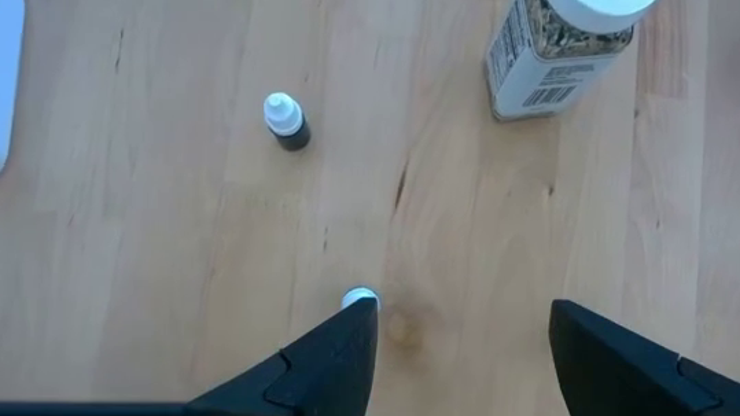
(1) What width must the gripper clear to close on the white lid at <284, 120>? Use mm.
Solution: 17 mm.
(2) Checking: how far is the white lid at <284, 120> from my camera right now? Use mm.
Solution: 212 mm.
